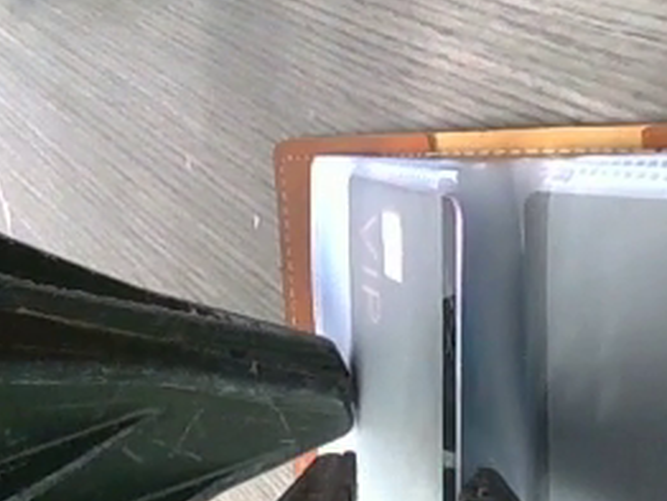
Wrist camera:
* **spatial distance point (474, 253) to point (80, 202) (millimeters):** 209
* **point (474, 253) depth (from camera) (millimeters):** 147
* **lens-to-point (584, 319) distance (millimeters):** 138
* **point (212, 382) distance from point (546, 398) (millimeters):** 59
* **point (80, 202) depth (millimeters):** 330
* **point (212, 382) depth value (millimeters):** 174
